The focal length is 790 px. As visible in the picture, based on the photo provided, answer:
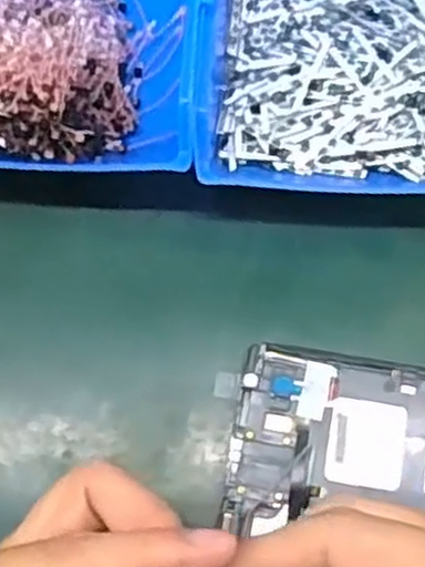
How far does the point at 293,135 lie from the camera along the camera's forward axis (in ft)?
1.157

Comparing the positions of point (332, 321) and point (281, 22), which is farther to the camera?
point (281, 22)

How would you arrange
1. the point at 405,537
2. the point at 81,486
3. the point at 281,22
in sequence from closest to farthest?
the point at 405,537 < the point at 81,486 < the point at 281,22

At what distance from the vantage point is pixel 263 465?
30.5 cm

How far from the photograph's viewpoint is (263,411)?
312 mm

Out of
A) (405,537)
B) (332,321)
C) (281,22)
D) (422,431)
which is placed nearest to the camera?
(405,537)

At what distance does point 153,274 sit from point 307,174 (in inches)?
3.21

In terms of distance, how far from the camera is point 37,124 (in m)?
0.317

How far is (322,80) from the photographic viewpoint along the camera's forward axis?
359mm

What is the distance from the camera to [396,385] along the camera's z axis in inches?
12.30

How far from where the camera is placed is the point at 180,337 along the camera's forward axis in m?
0.353

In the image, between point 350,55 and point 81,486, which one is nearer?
point 81,486

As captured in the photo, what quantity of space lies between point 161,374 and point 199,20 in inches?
5.87

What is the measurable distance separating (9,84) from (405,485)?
22.2cm

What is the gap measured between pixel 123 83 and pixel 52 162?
6.5cm

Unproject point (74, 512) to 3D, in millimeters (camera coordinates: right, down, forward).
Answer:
(-44, 73, 251)

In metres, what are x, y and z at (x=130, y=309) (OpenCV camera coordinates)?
(-0.037, 0.012, 0.357)

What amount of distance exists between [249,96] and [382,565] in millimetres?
225

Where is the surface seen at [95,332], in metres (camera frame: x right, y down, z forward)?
(-0.052, 0.022, 0.356)

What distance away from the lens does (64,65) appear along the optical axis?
340mm

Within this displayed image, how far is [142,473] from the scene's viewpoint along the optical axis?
1.091 feet

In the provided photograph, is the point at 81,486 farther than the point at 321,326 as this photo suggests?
No

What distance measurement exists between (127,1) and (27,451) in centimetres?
21.9
